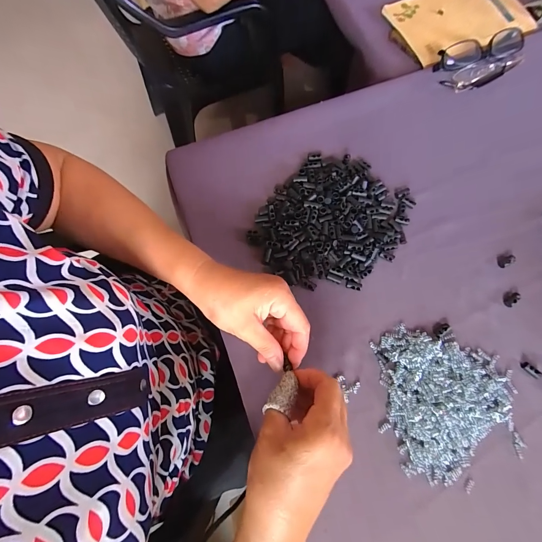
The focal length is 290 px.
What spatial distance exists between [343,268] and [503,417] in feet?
0.76

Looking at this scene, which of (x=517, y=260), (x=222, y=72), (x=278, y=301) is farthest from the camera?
(x=222, y=72)

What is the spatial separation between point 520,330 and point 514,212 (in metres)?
0.16

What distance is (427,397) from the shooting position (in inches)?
12.35

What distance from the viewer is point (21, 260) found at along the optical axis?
0.19 meters

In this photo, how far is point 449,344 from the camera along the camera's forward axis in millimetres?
334

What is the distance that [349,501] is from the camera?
1.002ft

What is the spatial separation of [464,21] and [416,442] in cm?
63.1

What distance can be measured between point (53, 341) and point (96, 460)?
8.7 centimetres

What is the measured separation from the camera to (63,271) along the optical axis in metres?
0.22

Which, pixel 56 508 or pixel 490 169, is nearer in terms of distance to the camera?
pixel 56 508

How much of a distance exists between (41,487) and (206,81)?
81.9 centimetres

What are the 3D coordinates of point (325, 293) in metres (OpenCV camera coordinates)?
(0.065, 0.027, 0.354)

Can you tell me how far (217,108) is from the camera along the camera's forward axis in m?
0.79

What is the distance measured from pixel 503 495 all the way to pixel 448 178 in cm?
37.3

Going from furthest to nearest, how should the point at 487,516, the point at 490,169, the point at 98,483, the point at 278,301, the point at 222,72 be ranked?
the point at 222,72 > the point at 490,169 > the point at 487,516 > the point at 278,301 > the point at 98,483

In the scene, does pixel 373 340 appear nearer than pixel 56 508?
No

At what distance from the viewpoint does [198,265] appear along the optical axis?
0.921 ft

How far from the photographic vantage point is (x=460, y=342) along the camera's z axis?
33.8 centimetres

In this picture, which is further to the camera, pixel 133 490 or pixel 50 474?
pixel 133 490

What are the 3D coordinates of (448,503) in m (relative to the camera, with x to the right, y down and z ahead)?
(0.180, 0.235, 0.298)

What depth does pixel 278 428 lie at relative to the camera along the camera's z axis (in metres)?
0.23

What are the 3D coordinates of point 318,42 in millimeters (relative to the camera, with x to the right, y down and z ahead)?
(121, -580, 745)
